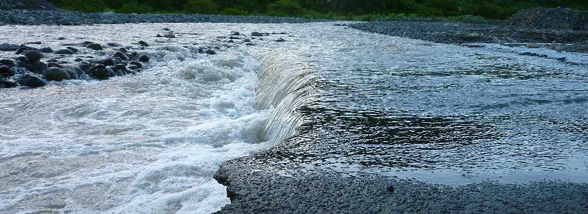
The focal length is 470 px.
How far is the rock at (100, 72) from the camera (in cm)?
868.8
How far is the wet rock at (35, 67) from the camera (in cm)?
864.8
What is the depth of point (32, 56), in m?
9.062
